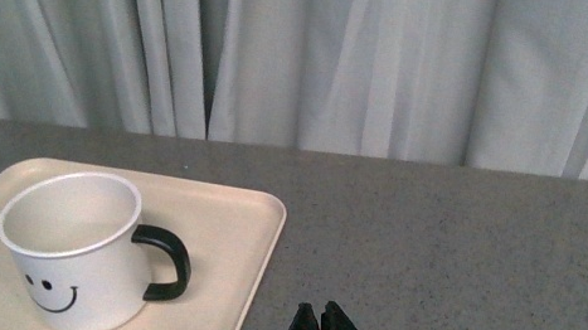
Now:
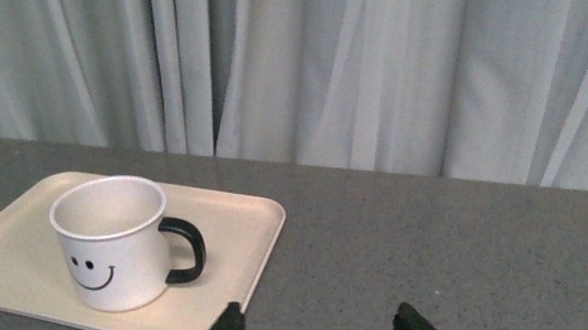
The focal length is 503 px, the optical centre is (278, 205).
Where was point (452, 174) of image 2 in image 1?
[477, 162]
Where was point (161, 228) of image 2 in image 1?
[135, 239]
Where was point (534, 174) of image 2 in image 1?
[573, 164]
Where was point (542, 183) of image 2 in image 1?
[580, 175]
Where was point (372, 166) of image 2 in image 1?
[385, 153]
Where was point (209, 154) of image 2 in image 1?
[201, 136]
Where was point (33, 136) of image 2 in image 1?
[4, 114]
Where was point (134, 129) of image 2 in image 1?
[116, 107]
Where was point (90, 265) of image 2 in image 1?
[47, 285]
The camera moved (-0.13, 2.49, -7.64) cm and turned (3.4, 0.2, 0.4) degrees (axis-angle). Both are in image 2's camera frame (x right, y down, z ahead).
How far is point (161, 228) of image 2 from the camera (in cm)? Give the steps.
Same point in image 1: (135, 239)
Lens distortion: small
Without the rotation = (135, 239) rotated by (-3.4, -0.2, -0.4) degrees = (133, 270)
Shift in y = 270 − 228 = 42 px
Pixels from centre = 270 − 205 = 65 px
Depth = (focal length × move down − pixels from centre × move ahead) / shift = (503 × 2.49 − 65 × (-7.64)) / 42 = (1252.47 − (-496.6)) / 42 = 1749.07 / 42 = 41.6 cm
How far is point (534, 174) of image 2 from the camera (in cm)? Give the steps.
Same point in image 1: (573, 164)
Lens distortion: small
Without the rotation = (573, 164) rotated by (-3.4, -0.2, -0.4) degrees = (570, 192)
Shift in x = 570 − 534 = 36 px
Pixels from centre = 570 − 278 = 292 px
Depth = (focal length × move right − pixels from centre × move ahead) / shift = (503 × (-0.13) − 292 × (-7.64)) / 36 = (-65.39 − (-2230.88)) / 36 = 2165.49 / 36 = 60.2 cm
